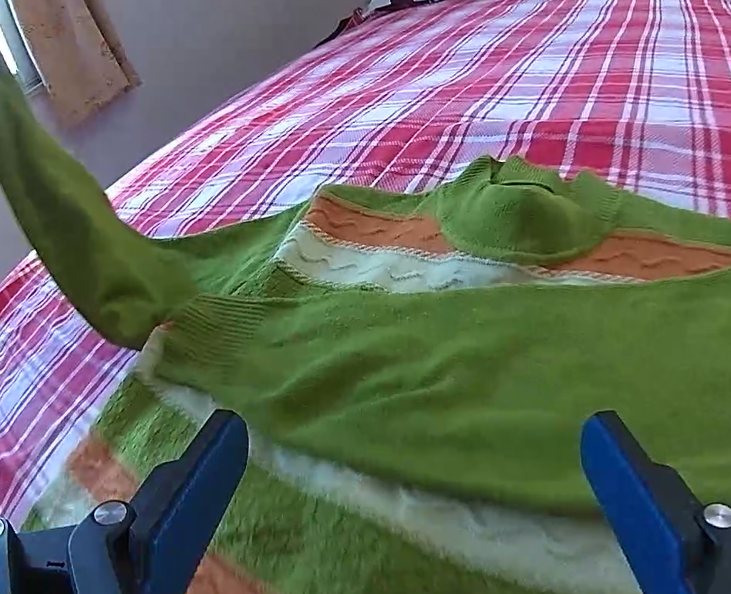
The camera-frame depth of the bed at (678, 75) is 0.398m.
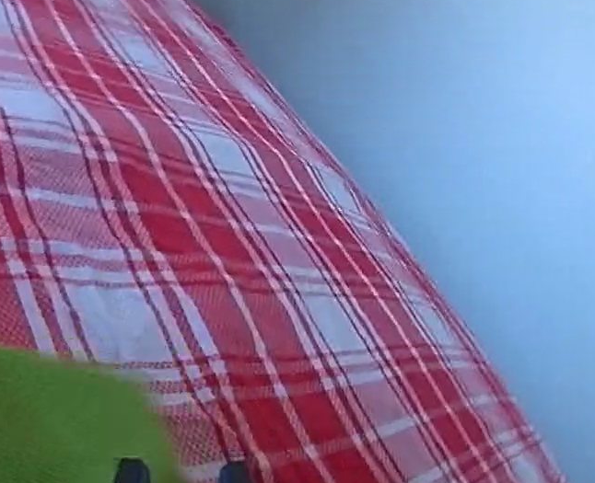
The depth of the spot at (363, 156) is 1.585m.
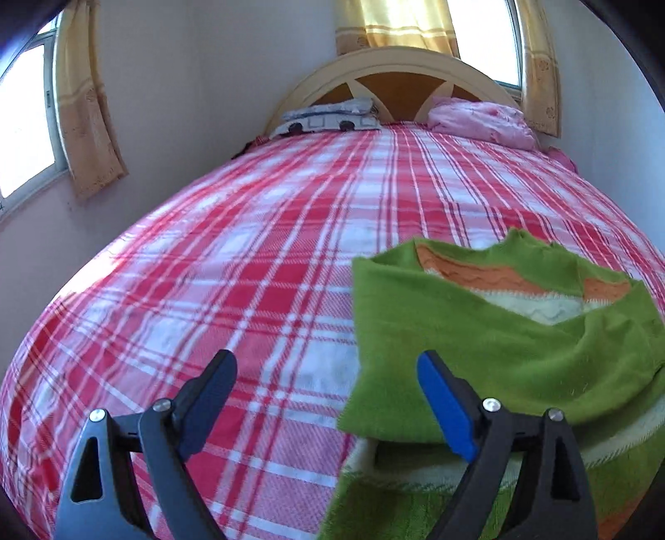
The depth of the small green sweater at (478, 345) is 0.143m.
